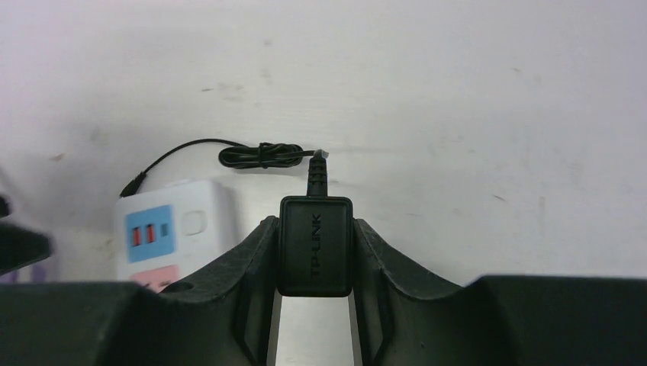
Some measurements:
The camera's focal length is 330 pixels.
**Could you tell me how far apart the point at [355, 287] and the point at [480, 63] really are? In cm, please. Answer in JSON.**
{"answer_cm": 23.3}

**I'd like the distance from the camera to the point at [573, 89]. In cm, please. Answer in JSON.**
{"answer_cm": 25.8}

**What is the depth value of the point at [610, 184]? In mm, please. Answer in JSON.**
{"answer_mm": 237}

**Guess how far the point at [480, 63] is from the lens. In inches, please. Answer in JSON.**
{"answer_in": 10.6}

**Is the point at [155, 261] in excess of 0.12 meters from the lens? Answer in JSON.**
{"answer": true}

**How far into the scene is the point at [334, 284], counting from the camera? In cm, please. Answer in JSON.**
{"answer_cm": 12.1}

